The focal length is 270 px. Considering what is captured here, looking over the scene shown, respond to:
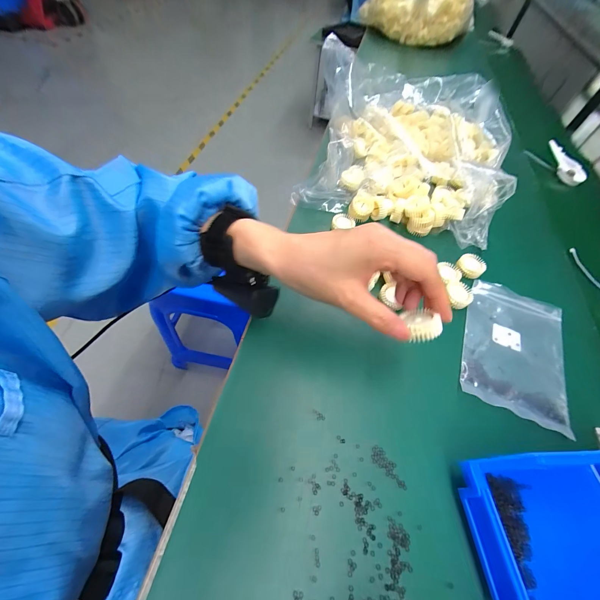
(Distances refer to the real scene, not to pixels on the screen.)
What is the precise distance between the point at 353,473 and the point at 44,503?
8.18 inches

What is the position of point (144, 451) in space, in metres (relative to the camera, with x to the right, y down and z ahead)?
(-0.204, 0.200, 0.354)

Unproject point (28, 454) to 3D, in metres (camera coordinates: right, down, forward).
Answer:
(-0.161, 0.092, 0.160)

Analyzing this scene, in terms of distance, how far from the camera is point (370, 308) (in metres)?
0.19

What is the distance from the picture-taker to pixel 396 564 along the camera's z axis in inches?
7.61

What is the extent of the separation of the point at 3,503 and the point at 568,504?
383mm

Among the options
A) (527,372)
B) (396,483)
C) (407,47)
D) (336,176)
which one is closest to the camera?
(396,483)

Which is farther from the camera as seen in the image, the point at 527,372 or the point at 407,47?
the point at 407,47

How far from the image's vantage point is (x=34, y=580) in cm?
15.3

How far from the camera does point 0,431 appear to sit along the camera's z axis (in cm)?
14.8

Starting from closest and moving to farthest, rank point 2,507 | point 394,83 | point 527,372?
point 2,507 → point 527,372 → point 394,83

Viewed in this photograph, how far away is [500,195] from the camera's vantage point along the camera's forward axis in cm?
35.2

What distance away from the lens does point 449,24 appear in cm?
84.3

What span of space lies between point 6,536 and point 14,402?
6.9 centimetres

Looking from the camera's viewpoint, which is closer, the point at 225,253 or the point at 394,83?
the point at 225,253

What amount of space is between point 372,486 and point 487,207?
366 millimetres

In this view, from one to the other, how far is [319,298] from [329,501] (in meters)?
0.16

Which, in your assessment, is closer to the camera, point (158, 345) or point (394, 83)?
point (394, 83)

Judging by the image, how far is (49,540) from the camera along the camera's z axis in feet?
0.53

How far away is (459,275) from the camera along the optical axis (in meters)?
0.32

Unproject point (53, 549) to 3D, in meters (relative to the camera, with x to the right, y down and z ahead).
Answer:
(-0.149, 0.151, 0.163)

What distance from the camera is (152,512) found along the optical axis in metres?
0.29

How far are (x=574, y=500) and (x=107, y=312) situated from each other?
0.48 metres
